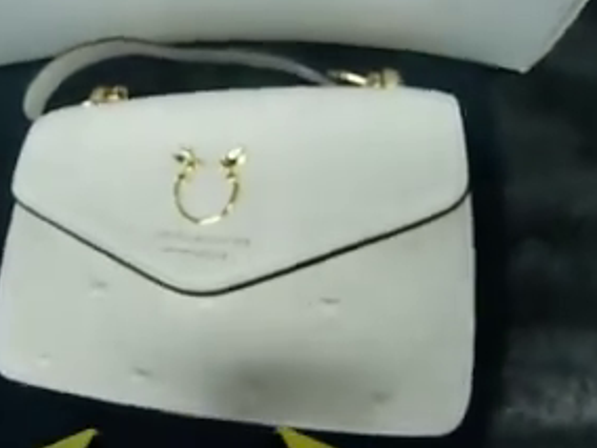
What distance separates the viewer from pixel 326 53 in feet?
0.75

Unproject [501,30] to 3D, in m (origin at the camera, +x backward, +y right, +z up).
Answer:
(-0.191, 0.106, 0.095)

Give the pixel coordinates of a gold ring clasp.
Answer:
(202,188)

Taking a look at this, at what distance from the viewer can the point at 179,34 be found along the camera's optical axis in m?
0.23

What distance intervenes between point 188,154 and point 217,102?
26 mm

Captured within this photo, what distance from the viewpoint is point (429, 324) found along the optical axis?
0.480 ft

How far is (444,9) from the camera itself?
0.19 metres

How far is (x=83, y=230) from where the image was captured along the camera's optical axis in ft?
0.52

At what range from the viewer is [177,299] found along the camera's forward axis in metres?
0.16

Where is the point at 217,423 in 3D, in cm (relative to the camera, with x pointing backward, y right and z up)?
(-20.7, -3.8, -10.1)

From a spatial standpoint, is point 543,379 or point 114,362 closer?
point 114,362

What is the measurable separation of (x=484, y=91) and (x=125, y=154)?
0.18 metres

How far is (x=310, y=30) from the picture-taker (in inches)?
8.68

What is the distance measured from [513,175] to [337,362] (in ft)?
0.45

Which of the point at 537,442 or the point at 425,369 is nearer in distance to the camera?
the point at 425,369

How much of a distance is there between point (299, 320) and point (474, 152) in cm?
13.1

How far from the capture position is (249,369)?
5.89 inches

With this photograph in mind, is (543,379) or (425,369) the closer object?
(425,369)
